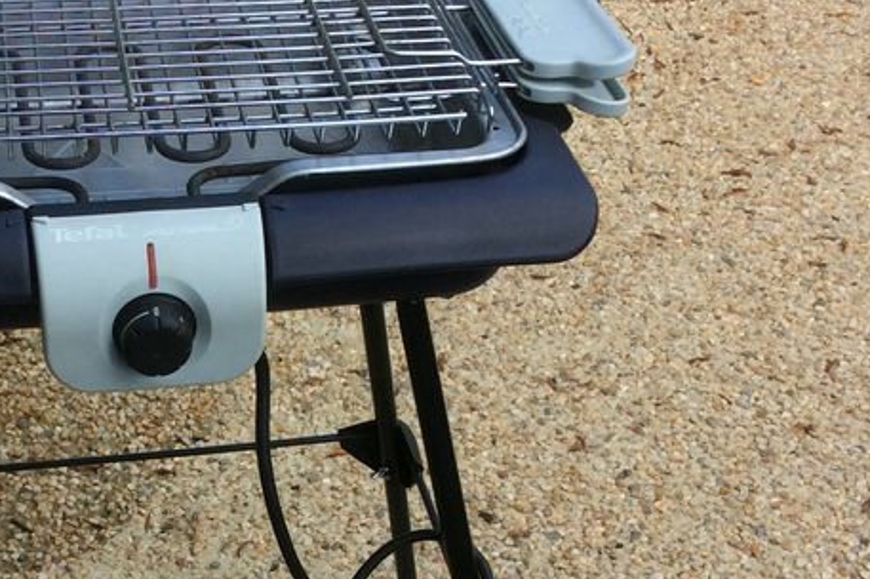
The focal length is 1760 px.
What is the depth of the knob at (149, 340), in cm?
97.5
